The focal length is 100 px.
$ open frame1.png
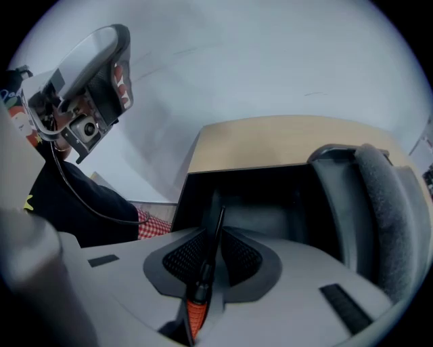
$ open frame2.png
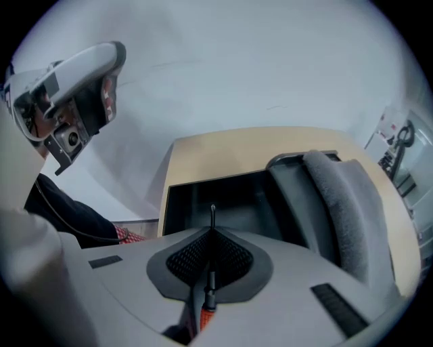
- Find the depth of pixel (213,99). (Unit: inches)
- 10.9 inches
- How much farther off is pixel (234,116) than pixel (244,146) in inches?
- 1.8 inches
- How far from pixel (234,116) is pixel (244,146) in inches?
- 5.1 inches
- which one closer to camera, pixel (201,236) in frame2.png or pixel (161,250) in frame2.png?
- pixel (161,250) in frame2.png
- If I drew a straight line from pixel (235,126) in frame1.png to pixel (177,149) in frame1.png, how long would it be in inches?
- 11.3 inches
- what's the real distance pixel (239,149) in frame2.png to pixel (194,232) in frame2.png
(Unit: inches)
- 9.4 inches
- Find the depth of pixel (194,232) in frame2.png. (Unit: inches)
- 3.5 inches
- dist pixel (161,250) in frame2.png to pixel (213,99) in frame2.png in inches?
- 14.3 inches
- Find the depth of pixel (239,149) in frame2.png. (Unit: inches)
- 10.8 inches
